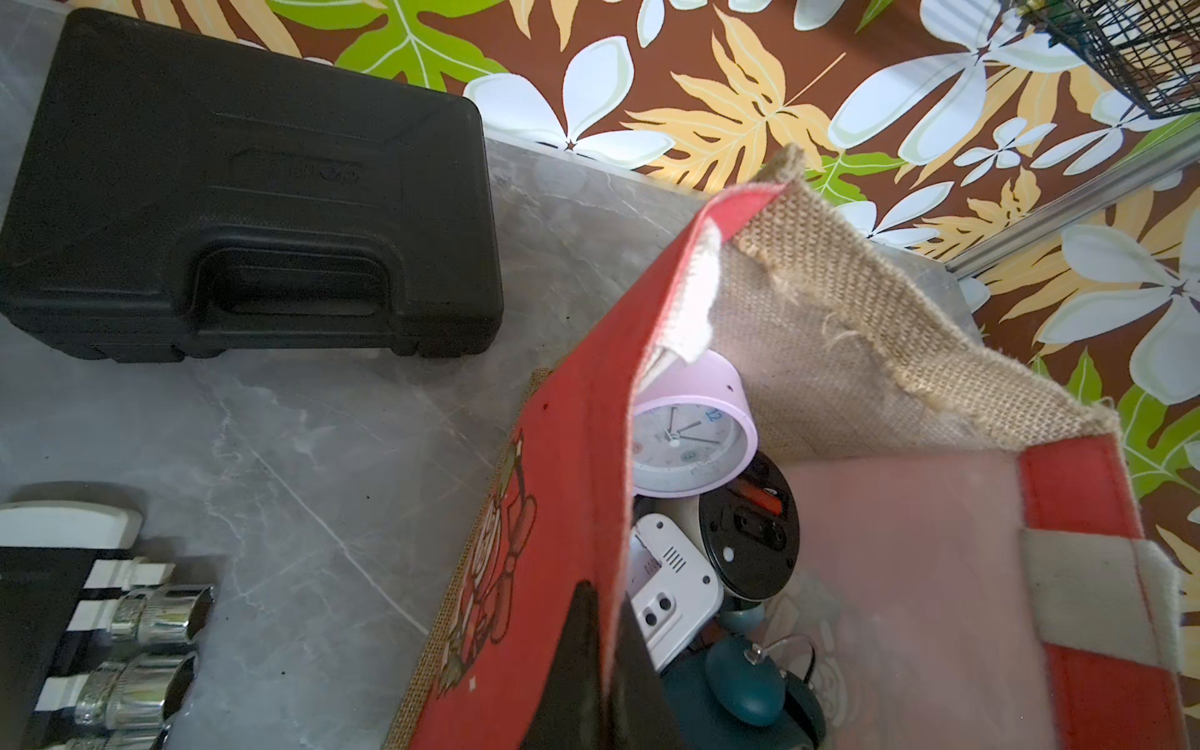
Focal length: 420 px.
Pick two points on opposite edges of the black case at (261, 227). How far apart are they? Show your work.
Real size ≈ 18.6 cm
Endpoints: (233, 347), (302, 61)
Size in pixels = √((302 − 233)² + (347 − 61)²) = 294 px
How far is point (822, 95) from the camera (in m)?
0.442
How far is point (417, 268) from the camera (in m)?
0.264
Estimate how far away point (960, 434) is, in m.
0.187
